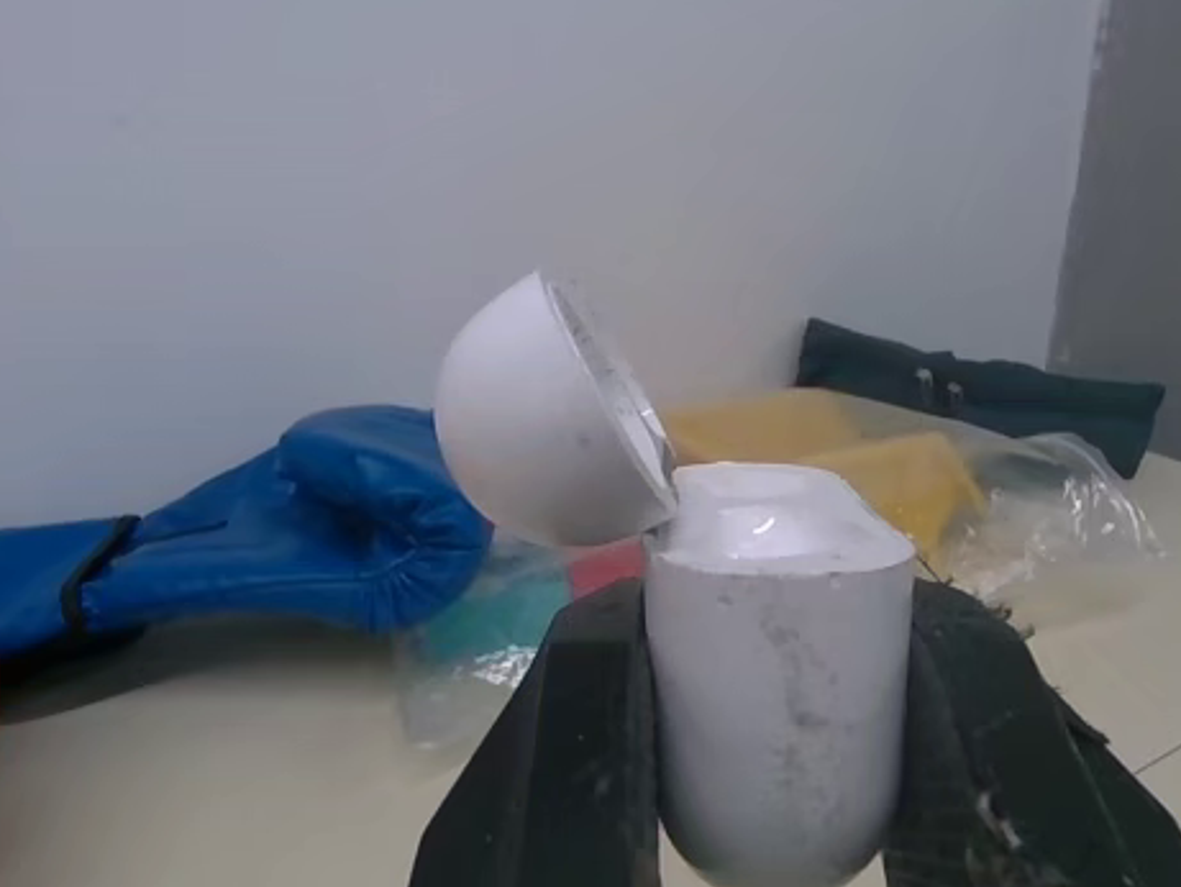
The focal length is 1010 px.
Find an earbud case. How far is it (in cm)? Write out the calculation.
Position in the image: (777, 698)
Endpoints: (539, 275), (880, 839)
Apparent span = sqrt((880 - 539)**2 + (839 - 275)**2) = 659 px
Actual span ~ 5.0 cm
Distance from the camera = focal length * actual span / apparent span = 1010 * 5.0 / 659 = 7.7 cm
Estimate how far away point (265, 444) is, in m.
0.558
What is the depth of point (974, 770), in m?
0.065
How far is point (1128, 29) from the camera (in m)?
0.838
